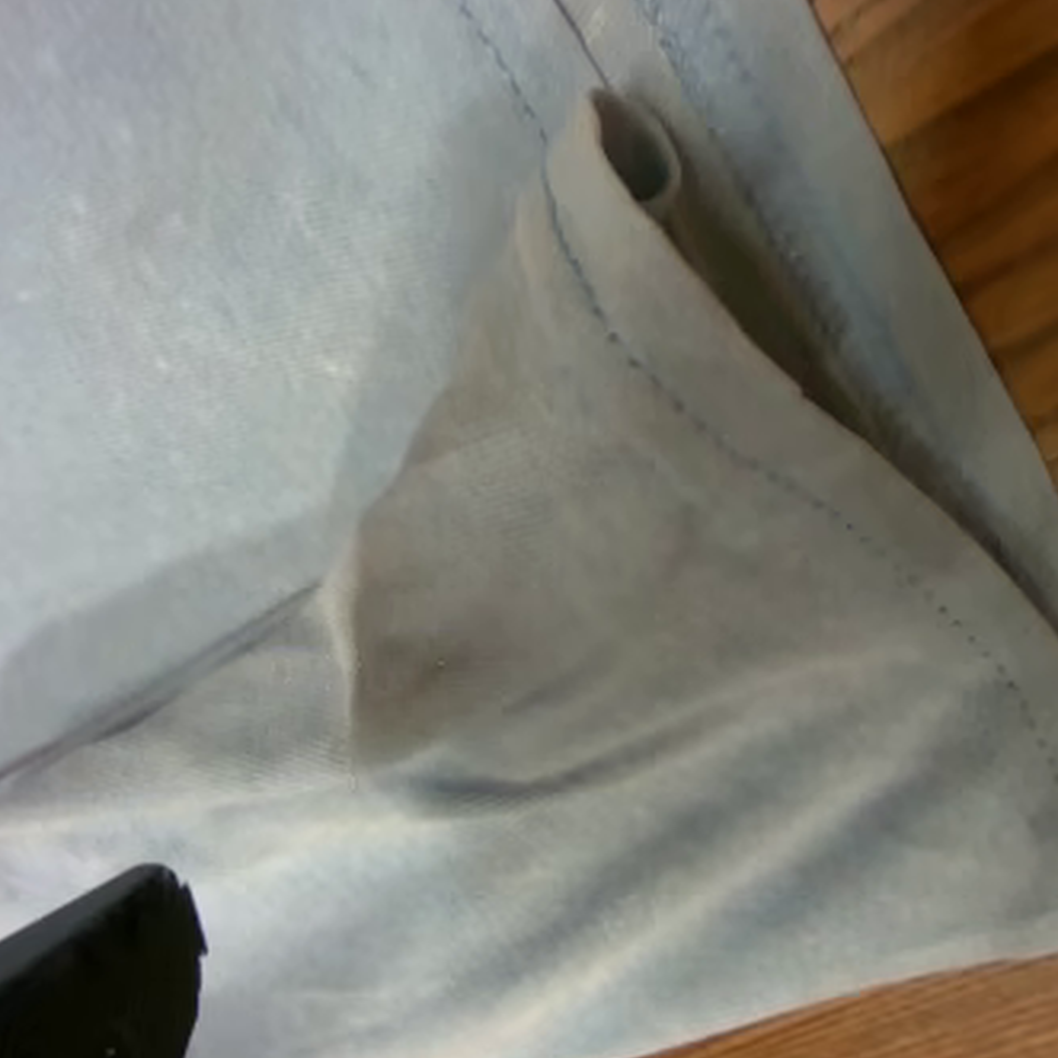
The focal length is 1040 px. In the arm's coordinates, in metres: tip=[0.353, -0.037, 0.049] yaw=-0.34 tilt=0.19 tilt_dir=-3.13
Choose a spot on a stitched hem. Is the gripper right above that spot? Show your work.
Stitched hem: at (912, 583)
Spot straight below the gripper: (712, 641)
Gap right in the image ≈ 0.025 m
Gap up in the image ≈ 0.009 m
Image right, in the arm's axes = (cos(yaw), sin(yaw)) = (cos(-0.34), sin(-0.34)) = (0.943, -0.333)
Image up, in the arm's axes = (-sin(yaw), cos(yaw)) = (0.333, 0.943)
Move = gap right * image right + gap up * image up = 0.025 * (0.943, -0.333) + 0.009 * (0.333, 0.943) = (0.027, 0.000) m
New position = tip + move = (0.353, -0.037) + (0.027, 0.000) = (0.380, -0.037) m
Distance to move = sqrt(0.027^2 + 0.000^2) = 0.027 m
Lined up (within 0.02 m)? 0.027 >= 0.02, so no
